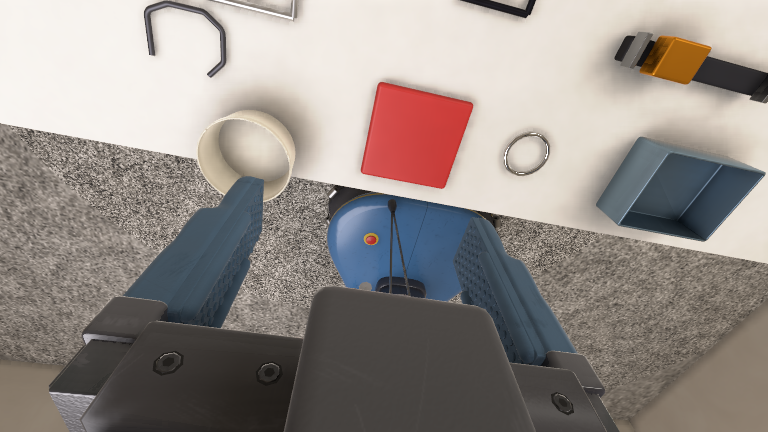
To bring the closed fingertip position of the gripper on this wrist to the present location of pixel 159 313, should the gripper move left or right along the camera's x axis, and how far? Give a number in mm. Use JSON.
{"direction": "left", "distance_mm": 44}

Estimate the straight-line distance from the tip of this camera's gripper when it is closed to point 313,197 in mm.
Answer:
1161

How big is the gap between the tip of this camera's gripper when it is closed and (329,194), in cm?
94.7

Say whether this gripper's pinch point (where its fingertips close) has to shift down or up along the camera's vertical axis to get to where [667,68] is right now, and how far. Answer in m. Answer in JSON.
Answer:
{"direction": "up", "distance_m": 0.149}

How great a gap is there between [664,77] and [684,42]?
0.03m

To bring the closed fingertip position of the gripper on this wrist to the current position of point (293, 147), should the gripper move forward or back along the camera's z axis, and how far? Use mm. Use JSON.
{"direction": "forward", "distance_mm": 228}

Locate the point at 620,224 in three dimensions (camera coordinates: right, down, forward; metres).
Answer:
(0.291, 0.010, 0.409)

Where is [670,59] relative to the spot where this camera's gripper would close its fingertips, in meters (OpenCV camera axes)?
(0.286, -0.155, 0.165)

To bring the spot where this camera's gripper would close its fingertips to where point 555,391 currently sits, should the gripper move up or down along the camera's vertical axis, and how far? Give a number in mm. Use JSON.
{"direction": "down", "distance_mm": 35}

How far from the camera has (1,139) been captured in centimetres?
113.5

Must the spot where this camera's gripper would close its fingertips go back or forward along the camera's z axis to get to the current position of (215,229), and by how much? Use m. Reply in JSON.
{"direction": "back", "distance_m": 0.050}

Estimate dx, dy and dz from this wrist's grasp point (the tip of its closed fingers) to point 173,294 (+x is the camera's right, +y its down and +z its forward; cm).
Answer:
(-4.5, 1.6, -7.4)

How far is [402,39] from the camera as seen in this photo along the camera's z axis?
0.34 meters

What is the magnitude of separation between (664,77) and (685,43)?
0.03m

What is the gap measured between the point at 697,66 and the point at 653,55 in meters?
0.04

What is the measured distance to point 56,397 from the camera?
0.06 metres

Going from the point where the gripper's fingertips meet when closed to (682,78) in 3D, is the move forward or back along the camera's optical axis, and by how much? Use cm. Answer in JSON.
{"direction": "forward", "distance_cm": 17.5}

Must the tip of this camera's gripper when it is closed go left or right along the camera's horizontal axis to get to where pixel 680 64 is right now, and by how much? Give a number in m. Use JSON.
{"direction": "right", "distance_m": 0.299}

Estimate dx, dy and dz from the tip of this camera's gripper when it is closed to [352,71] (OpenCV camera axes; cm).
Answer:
(-2.5, -15.8, 19.7)

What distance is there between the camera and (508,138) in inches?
15.71
